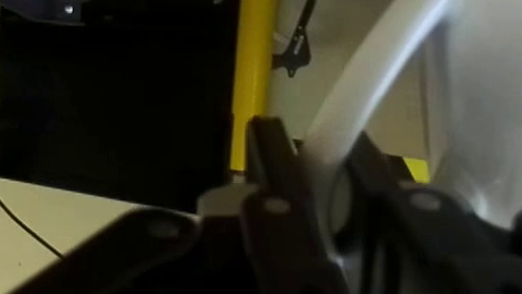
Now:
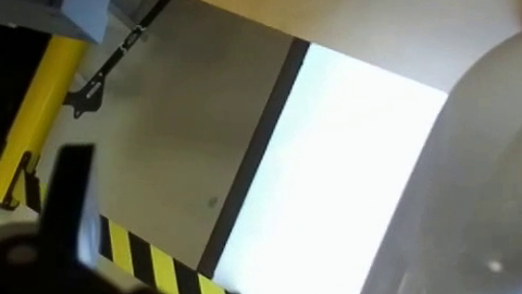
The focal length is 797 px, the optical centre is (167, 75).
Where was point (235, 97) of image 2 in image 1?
hidden
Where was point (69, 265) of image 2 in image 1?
on the gripper
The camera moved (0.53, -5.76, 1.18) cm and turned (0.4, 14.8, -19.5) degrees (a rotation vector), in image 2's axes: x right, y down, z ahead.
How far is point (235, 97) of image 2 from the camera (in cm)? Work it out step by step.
Match in image 1: hidden, so can't triangulate
Depth by eye ≈ 160.8 cm
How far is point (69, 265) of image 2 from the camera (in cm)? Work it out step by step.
Match in image 1: it moves with the camera, so can't triangulate
Depth by eye ≈ 11.5 cm
